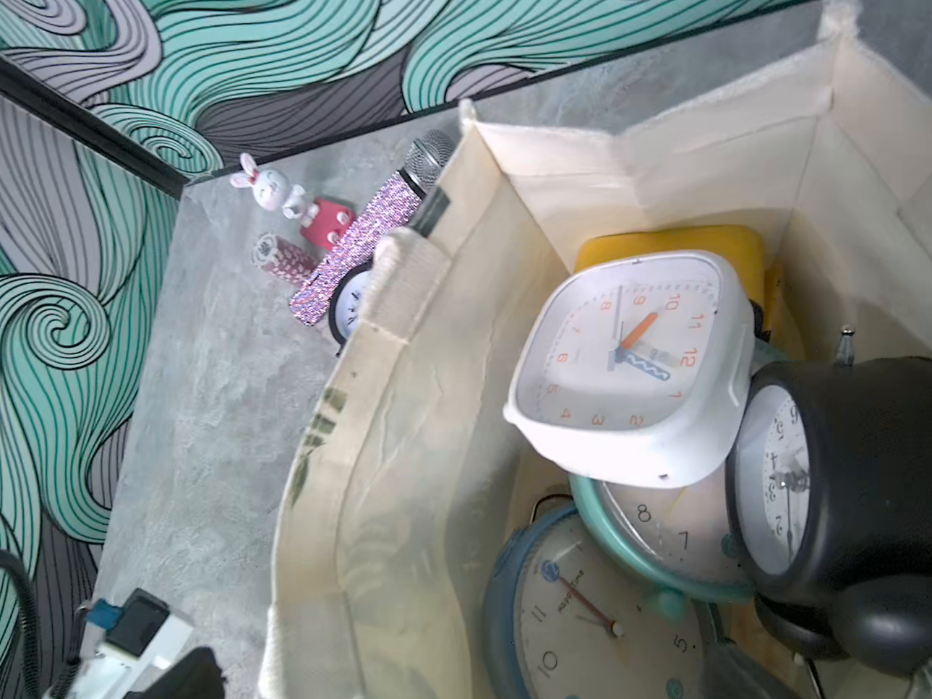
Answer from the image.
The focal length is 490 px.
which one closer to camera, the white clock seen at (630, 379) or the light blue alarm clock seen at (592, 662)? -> Pretty sure it's the white clock.
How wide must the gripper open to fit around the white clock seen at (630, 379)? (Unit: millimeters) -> Roughly 93 mm.
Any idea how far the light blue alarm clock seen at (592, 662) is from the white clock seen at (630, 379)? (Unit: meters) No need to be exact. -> About 0.13 m.
